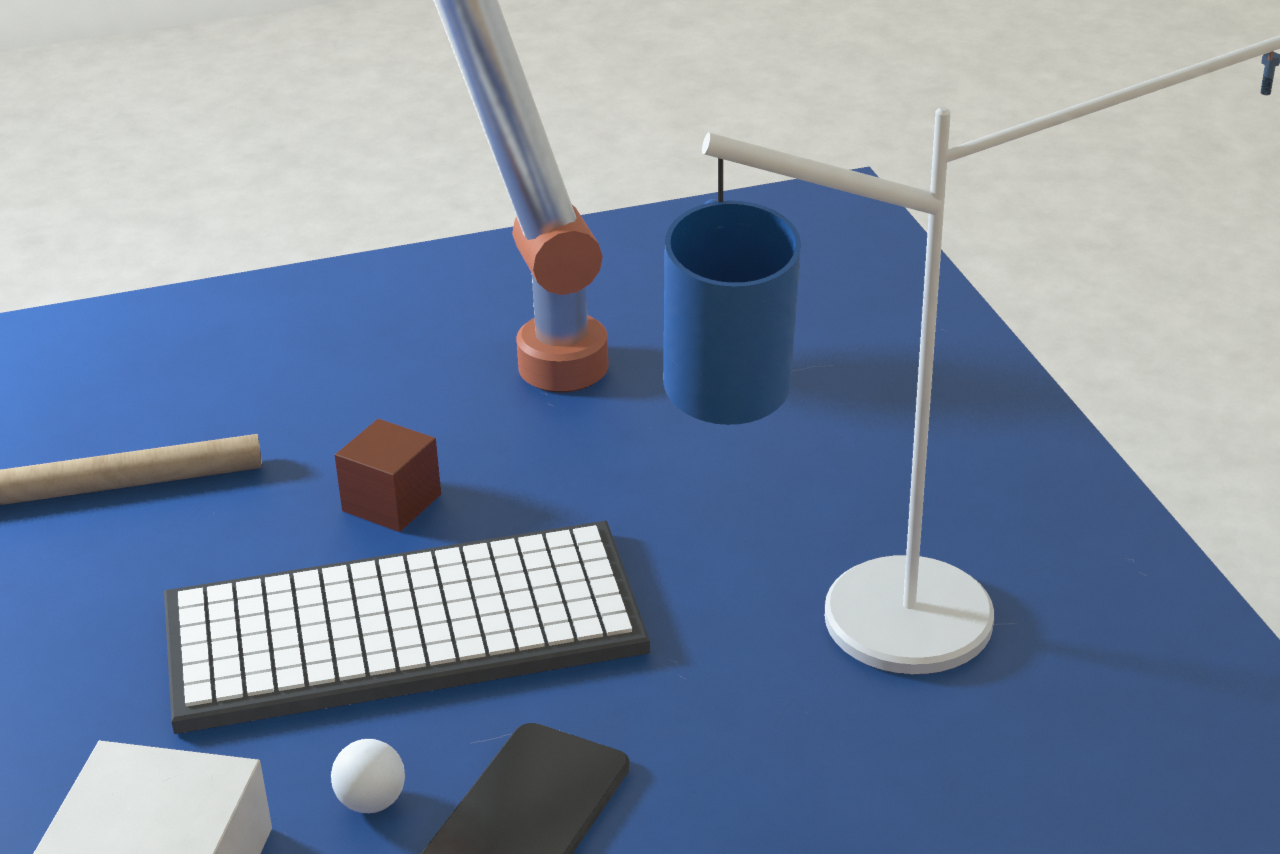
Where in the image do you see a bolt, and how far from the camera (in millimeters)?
(1269, 72), 1125 millimeters

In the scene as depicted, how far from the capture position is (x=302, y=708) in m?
1.263

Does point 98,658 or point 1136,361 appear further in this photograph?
point 1136,361

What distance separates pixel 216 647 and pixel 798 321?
56.6 centimetres

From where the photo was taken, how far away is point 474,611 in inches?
51.87

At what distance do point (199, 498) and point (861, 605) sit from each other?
1.582ft

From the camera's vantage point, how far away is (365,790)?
1.169 m

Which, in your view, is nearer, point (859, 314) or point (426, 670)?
point (426, 670)

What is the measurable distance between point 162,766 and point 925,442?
488 mm

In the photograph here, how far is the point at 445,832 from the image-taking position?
46.06 inches

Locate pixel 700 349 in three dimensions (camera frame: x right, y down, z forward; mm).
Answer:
(33, -43, 1118)

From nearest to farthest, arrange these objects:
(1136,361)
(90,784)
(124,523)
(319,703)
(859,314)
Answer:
1. (90,784)
2. (319,703)
3. (124,523)
4. (859,314)
5. (1136,361)

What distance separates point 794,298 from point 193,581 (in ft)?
1.633

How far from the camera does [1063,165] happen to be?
3.514 m

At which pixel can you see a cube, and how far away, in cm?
(388, 474), 138.9 cm

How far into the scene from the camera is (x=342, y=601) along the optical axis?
4.371 ft

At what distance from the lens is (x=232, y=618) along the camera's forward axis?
132.0cm

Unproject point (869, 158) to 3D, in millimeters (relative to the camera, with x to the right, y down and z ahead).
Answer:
(401, -469, 3552)

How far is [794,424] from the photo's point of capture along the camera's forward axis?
151.2cm
